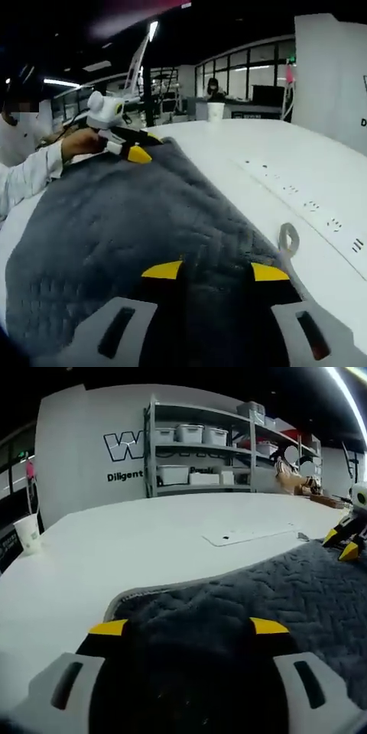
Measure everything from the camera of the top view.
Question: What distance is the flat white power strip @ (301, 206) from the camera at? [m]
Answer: approximately 0.164 meters

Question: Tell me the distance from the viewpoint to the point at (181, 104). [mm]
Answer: approximately 4391 millimeters

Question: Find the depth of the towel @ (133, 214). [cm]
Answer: approximately 17.8 centimeters

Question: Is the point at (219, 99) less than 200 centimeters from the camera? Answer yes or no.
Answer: no

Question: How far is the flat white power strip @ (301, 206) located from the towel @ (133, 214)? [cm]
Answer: approximately 20.6 centimeters

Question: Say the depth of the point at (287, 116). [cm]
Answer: approximately 204.4 centimeters

